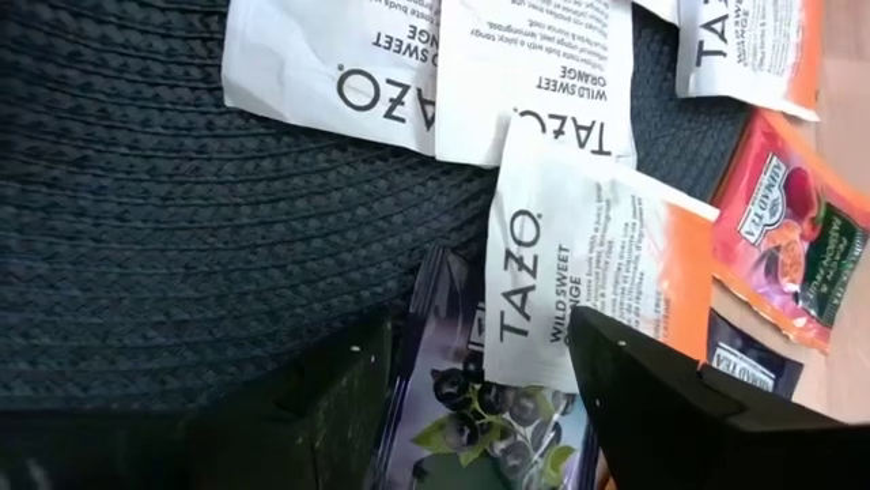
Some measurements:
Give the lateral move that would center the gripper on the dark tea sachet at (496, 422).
Right 0.2 inches

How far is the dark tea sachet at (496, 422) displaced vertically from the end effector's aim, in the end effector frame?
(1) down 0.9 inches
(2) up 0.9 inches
1

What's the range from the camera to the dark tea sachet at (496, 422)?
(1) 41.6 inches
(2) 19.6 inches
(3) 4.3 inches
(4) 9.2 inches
3

